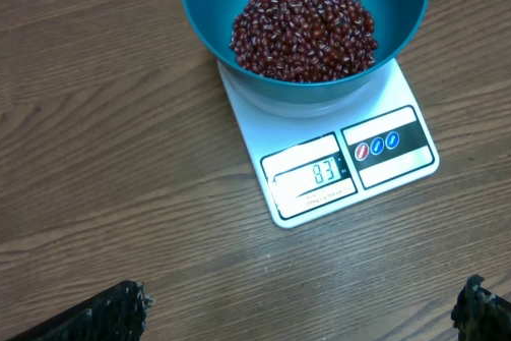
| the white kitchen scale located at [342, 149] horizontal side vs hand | Right. |
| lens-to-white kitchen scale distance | 28 cm. |
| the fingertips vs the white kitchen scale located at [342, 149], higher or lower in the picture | Lower. |
